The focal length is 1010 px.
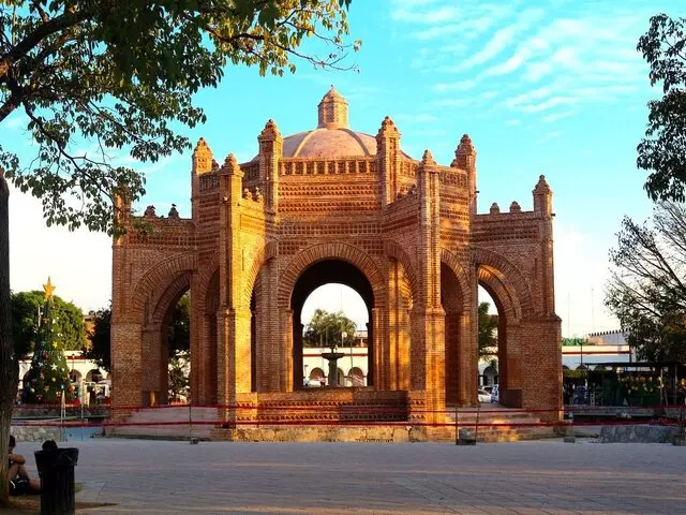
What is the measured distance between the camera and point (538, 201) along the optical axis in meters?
26.6

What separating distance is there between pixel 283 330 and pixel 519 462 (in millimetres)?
13594

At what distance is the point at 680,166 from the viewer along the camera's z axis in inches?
488

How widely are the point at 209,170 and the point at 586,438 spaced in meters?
12.9

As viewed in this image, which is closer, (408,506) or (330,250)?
(408,506)

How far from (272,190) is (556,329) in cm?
835

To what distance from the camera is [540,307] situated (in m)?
26.4

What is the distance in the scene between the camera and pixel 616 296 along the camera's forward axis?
33.0 meters

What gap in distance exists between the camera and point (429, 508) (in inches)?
340

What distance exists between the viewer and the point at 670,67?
41.4 feet

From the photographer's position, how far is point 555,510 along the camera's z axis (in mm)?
8430

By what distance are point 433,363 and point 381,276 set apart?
3.56 meters

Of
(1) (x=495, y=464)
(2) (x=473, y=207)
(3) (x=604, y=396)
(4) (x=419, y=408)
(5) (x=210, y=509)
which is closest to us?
(5) (x=210, y=509)

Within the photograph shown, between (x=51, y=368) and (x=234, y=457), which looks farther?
(x=51, y=368)

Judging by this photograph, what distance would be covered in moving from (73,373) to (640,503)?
6260cm

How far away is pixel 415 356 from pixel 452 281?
438cm

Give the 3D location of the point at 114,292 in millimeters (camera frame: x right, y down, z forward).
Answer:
(-6084, 926, 26750)

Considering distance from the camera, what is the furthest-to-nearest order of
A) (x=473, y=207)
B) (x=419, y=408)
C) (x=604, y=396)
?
(x=604, y=396) > (x=473, y=207) > (x=419, y=408)

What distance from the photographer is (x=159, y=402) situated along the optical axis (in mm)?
28906

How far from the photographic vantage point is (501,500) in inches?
360

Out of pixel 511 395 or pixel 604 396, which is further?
pixel 604 396

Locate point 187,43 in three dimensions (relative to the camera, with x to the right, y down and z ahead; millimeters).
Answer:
(-1349, -1850, 8703)

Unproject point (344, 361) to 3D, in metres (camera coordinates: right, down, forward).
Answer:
(0.11, 7.33, 71.31)
